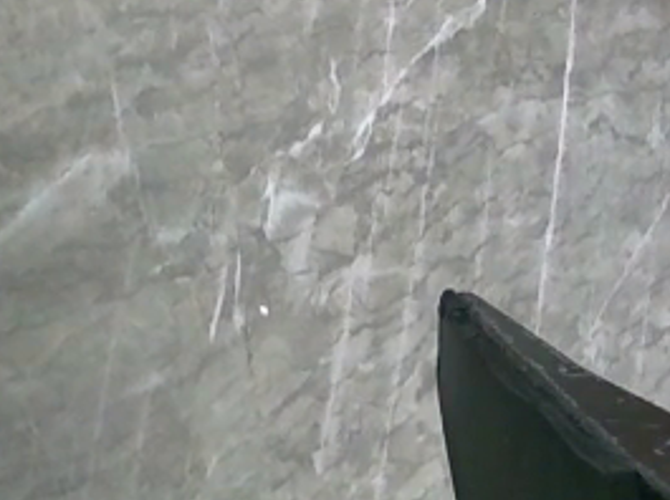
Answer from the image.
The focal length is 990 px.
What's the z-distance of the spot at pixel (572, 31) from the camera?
Roughly 44.6cm from the viewpoint.
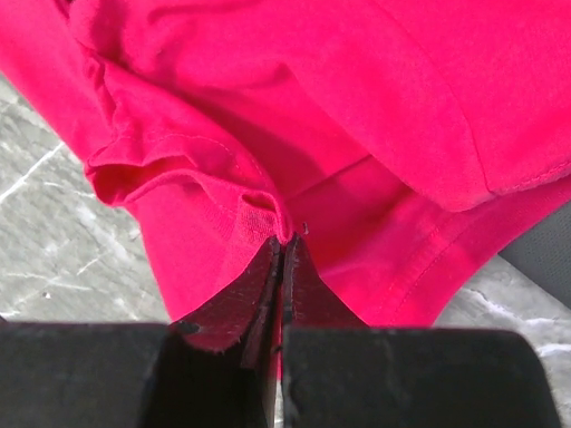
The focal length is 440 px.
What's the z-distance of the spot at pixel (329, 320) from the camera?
Roughly 8.1cm from the viewpoint.
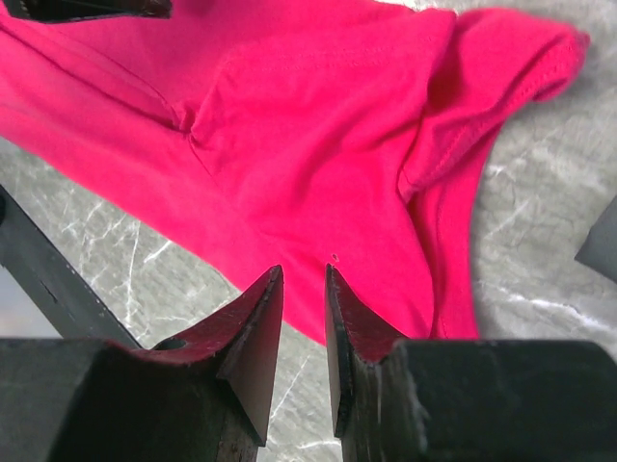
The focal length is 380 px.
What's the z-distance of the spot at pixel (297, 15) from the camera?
Roughly 22.5cm from the viewpoint.
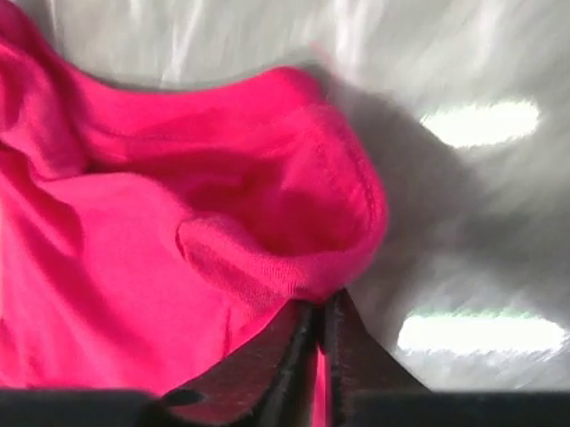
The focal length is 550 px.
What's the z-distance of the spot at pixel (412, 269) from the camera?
Roughly 16.5cm from the viewpoint.
